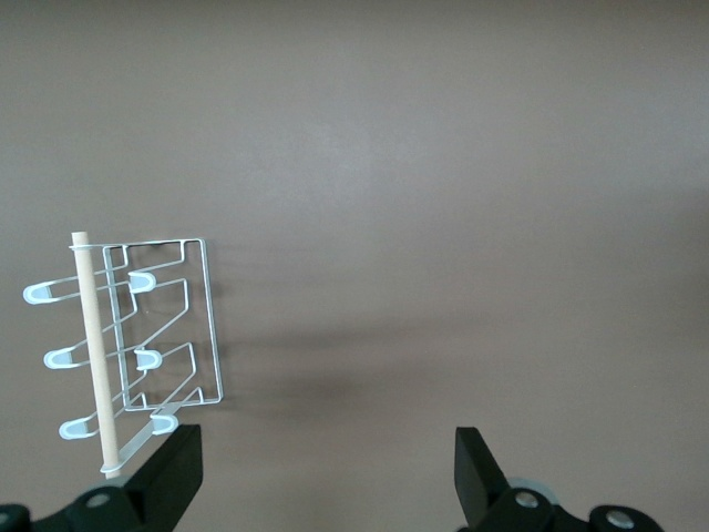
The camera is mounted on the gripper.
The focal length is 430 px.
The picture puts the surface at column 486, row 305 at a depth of 59.6 cm.
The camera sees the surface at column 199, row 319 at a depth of 58.4 cm.
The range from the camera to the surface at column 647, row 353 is 61.2 cm.
